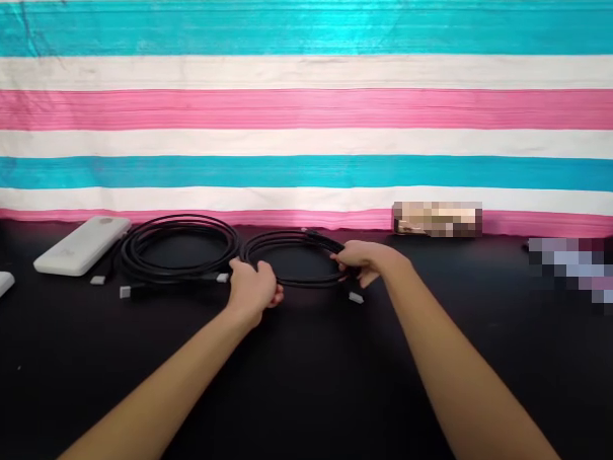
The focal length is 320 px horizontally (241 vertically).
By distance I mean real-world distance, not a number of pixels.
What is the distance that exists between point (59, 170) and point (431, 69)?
567 millimetres

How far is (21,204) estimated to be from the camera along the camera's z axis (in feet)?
1.503

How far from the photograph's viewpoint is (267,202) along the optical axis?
0.534 m

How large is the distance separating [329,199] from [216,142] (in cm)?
22.7

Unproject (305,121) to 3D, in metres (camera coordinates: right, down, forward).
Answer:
(-0.001, -0.202, 0.433)

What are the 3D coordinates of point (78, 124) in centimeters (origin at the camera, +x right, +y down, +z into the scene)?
(-32.0, -19.2, 37.4)

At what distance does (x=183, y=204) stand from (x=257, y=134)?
0.700 ft

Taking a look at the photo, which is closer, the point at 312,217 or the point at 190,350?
the point at 190,350

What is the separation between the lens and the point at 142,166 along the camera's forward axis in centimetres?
44.3

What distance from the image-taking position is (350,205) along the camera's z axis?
0.562m

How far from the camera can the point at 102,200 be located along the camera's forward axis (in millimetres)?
491

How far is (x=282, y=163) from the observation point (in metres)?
0.484

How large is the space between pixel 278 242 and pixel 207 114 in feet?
0.929

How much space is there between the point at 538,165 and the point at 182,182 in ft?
1.843

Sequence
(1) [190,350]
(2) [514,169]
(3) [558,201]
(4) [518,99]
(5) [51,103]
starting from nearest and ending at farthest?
(1) [190,350]
(5) [51,103]
(4) [518,99]
(2) [514,169]
(3) [558,201]

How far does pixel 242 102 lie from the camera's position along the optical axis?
15.54 inches

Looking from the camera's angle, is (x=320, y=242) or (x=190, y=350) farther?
(x=320, y=242)

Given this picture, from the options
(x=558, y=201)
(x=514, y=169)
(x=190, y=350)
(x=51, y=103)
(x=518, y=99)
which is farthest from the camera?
(x=558, y=201)

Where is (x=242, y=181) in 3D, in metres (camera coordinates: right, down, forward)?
(-0.104, -0.101, 0.496)

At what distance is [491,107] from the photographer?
0.461 metres

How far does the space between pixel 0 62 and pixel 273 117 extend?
14.66 inches

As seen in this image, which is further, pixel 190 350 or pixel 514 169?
pixel 514 169

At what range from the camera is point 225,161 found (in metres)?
0.461
